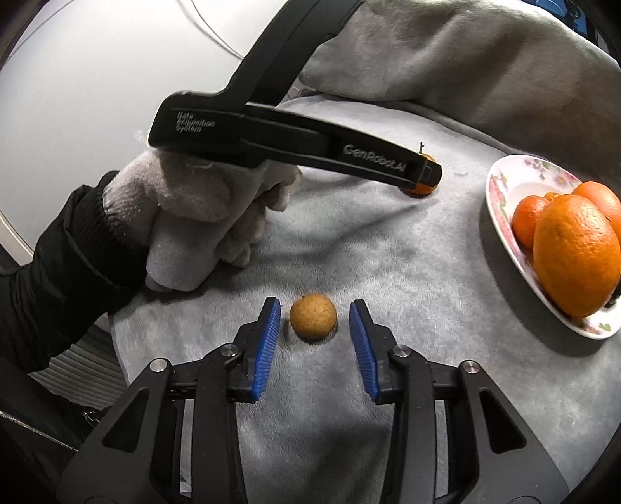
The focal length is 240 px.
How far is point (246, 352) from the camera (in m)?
0.079
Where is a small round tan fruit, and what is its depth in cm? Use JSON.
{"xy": [313, 316], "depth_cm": 11.5}
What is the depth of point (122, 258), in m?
0.127
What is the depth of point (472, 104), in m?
0.212
